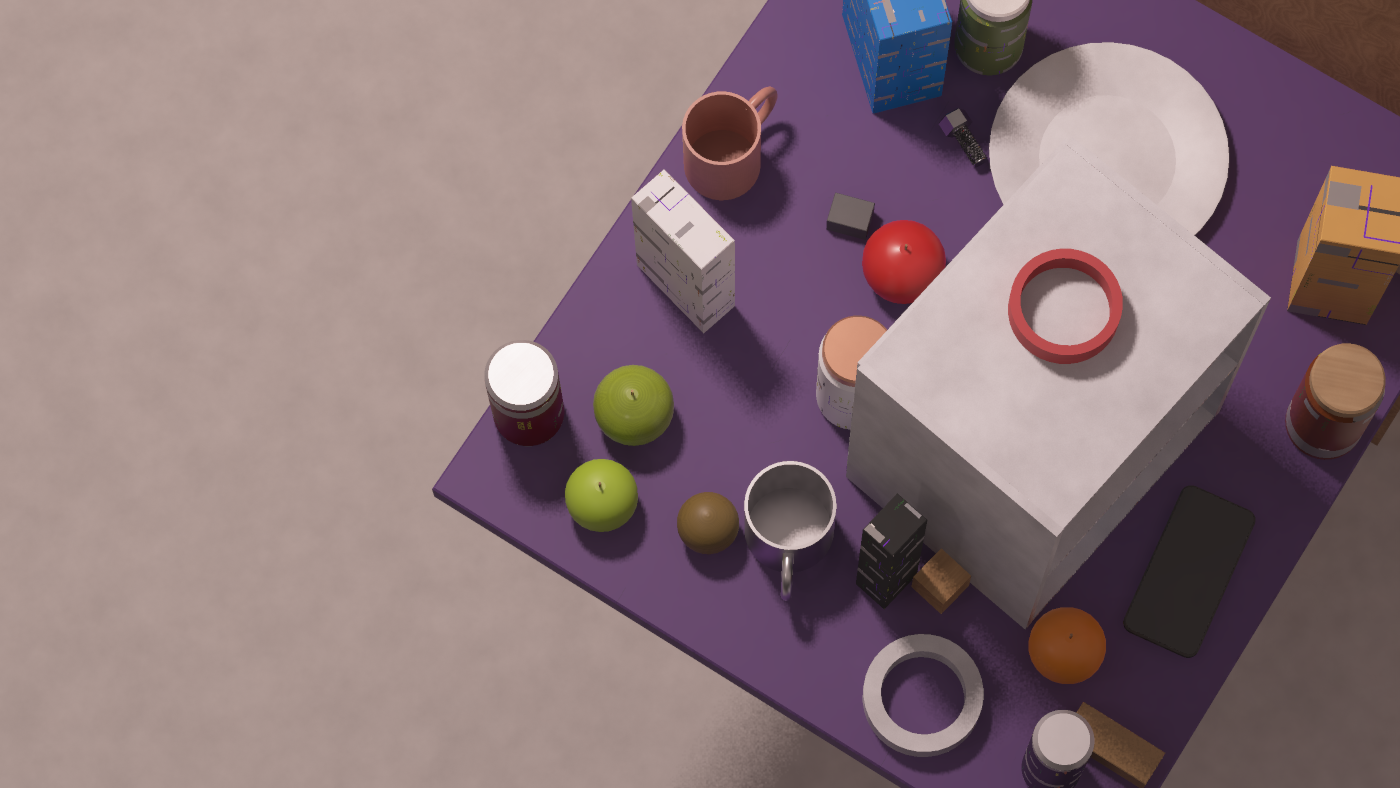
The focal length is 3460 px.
[request] Depth reading at the box @ (890, 551)?
[reply] Roughly 2.96 m.
[request] Can you tell me which is farther away, the spot at (249, 74) or the jar @ (1335, 401)?
[reply] That would be the spot at (249, 74).
[request] how about the bolt @ (963, 135), is it farther than 6 m from the camera
(yes/no)
[reply] No.
[request] How far would I have to move to get from the jar @ (1335, 401) to the spot at (631, 502) in a straight line?
[reply] roughly 0.63 m
[request] How far does the camera sit from the spot at (1031, 475)?
[reply] About 2.84 m.
[request] Is the gap between the camera and the spot at (1312, 383) smaller than 2 m? (yes/no)
[reply] No.
[request] Could you work out the distance between the bolt @ (963, 135) and the box @ (890, 551)?
[reply] approx 0.49 m
[request] The spot at (631, 502) is how far from the camera?
[reply] Roughly 3.13 m from the viewpoint.
